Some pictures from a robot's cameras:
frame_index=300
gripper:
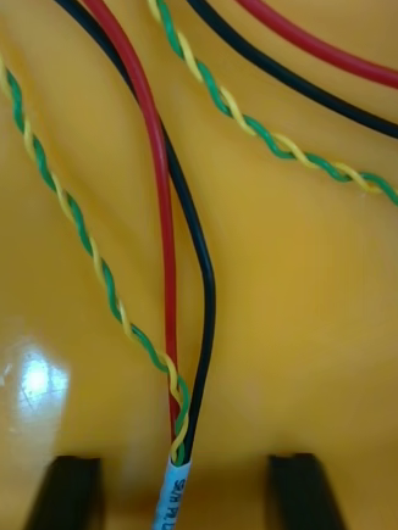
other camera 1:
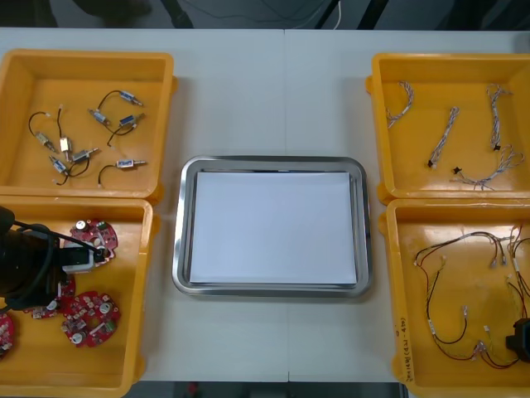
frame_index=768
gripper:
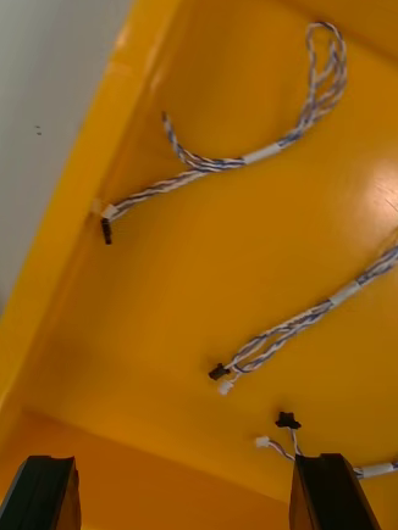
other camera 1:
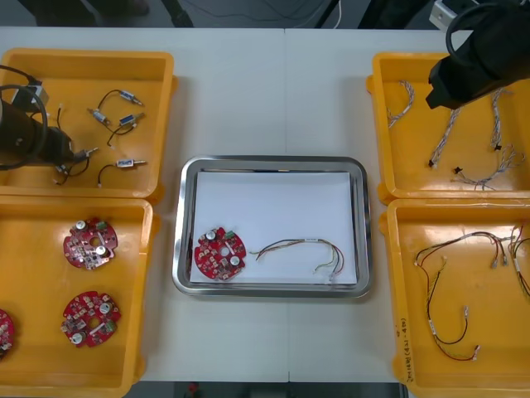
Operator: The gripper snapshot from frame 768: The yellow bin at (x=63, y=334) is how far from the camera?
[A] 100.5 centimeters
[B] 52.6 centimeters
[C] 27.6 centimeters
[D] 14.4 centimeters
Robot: C
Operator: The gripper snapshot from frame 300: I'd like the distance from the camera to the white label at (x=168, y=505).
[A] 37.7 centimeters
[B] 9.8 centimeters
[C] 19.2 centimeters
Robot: B
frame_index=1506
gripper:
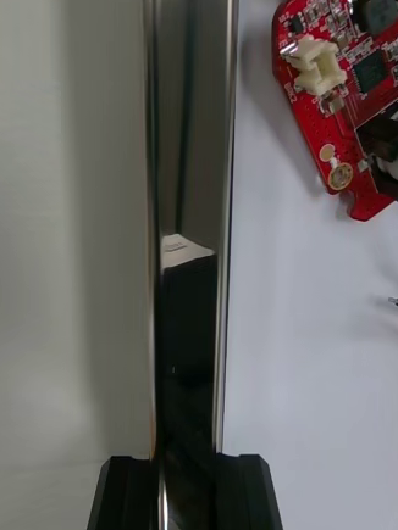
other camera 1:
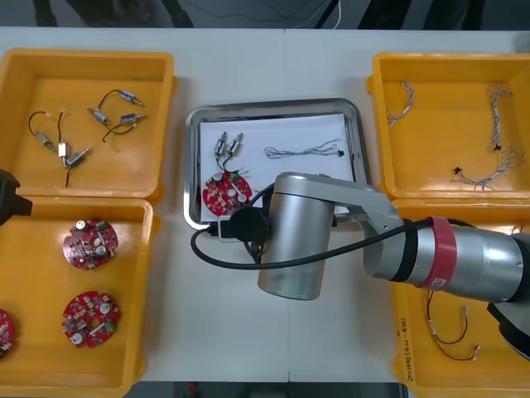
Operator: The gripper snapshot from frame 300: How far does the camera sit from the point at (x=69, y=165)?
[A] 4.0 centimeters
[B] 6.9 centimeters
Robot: B
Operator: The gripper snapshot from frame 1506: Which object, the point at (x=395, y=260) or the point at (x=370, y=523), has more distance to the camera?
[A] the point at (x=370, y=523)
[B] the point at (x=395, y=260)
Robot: A
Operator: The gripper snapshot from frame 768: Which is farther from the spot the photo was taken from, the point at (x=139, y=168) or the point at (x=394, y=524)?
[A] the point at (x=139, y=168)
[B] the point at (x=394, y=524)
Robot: B
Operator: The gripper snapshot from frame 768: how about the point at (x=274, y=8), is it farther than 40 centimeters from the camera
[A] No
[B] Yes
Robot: A
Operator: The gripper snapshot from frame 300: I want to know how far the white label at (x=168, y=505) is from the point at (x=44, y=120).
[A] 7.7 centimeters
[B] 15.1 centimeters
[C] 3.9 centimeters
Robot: A
